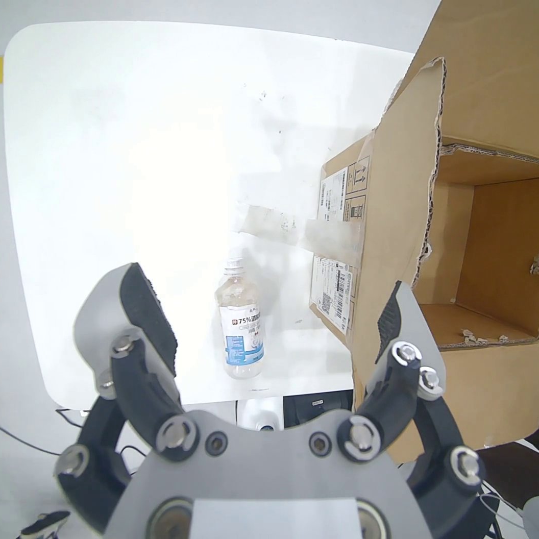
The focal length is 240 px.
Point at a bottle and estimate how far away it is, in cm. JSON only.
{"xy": [237, 296], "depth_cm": 35.1}
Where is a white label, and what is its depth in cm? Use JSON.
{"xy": [240, 322], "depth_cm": 35.1}
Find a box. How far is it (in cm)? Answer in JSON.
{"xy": [475, 204], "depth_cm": 42.9}
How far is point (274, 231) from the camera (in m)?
0.393
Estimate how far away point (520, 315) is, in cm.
35.2
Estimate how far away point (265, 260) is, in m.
0.401
